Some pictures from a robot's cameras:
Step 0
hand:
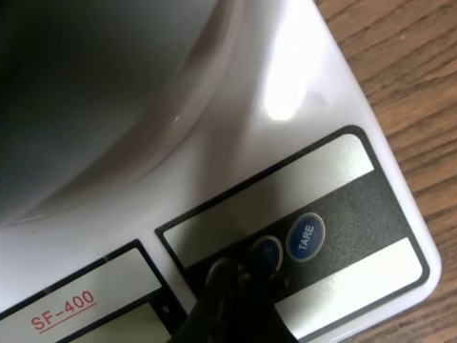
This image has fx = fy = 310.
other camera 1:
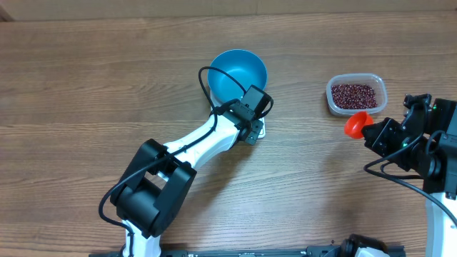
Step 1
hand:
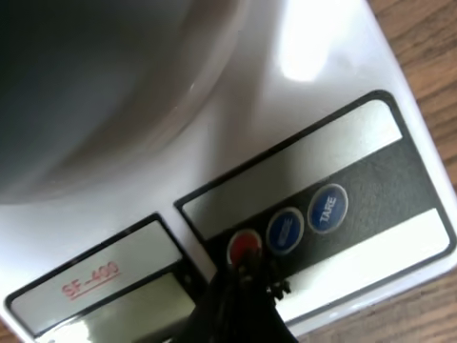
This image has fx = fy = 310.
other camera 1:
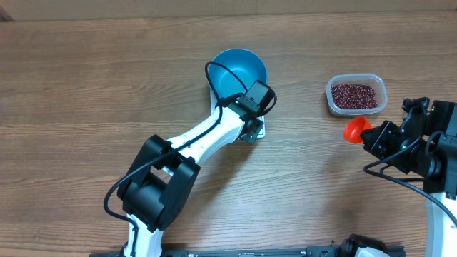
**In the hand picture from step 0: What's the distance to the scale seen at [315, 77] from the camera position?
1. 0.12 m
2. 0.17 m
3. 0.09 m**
3. 0.09 m

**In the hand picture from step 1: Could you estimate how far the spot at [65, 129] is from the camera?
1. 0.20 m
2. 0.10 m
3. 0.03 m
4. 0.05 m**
2. 0.10 m

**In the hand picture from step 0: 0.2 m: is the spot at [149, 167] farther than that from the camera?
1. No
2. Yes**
1. No

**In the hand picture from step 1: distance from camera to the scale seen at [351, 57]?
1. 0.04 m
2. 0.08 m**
2. 0.08 m

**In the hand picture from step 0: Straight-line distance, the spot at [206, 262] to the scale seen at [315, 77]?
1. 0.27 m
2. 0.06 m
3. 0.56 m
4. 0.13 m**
2. 0.06 m

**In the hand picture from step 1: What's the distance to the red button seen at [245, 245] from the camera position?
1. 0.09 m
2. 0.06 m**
1. 0.09 m

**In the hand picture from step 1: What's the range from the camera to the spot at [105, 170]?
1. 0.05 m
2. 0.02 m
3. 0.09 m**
3. 0.09 m

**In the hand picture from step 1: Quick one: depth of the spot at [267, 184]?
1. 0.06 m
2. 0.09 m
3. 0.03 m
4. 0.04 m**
2. 0.09 m

